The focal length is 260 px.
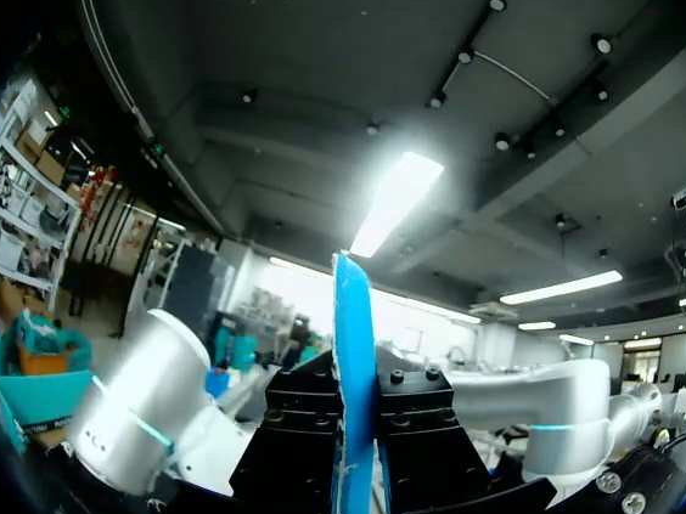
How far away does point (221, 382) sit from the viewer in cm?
125.0

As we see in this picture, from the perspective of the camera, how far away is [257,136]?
7.697 ft

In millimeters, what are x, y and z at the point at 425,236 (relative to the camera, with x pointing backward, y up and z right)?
(-3461, 289, 1143)

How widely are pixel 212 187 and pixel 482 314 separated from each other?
5.445m

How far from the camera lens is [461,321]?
481.6 centimetres

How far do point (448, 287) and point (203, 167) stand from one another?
468.8cm

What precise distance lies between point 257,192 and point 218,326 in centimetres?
262.3

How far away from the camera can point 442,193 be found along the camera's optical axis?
2564 mm

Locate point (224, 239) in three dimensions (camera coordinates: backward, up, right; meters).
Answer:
(-4.948, 0.350, -2.468)

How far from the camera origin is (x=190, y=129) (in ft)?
7.817

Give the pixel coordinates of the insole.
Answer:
(352, 323)

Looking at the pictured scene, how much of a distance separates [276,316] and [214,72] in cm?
402.3

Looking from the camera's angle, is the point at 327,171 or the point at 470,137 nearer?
the point at 470,137

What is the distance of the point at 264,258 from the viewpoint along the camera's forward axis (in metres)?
5.174

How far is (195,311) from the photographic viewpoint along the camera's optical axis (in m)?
1.488

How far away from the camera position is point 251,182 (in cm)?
358.6

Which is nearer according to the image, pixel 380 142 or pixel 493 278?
pixel 380 142

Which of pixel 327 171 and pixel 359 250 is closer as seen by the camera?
pixel 327 171
